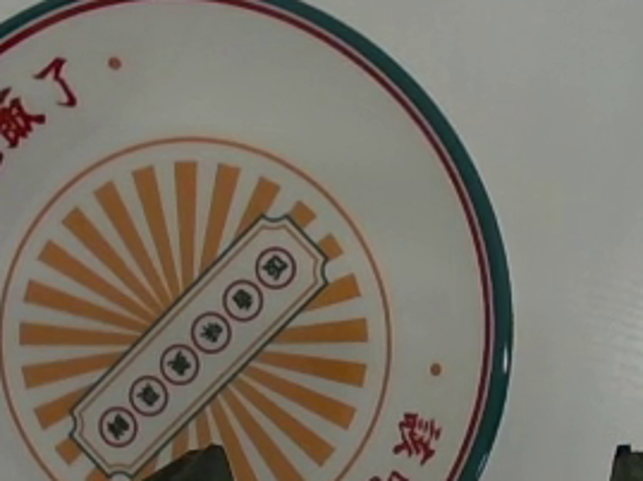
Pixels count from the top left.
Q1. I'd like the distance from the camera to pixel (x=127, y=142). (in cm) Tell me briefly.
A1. 30.2 cm or so.

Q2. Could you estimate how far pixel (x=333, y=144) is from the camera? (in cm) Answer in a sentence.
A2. It's roughly 28.4 cm from the lens.

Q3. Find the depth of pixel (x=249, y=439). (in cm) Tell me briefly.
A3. About 28.8 cm.

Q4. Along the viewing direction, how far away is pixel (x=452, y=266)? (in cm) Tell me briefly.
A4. Approximately 26.8 cm.

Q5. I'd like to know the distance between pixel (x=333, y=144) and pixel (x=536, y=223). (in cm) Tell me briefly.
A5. Approximately 6.5 cm.

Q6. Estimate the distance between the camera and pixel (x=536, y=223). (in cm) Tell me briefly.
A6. 27.6 cm.

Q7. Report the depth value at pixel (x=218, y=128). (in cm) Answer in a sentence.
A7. It's about 29.5 cm away.

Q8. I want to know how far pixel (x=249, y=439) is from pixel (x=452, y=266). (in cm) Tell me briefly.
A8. ~8.2 cm

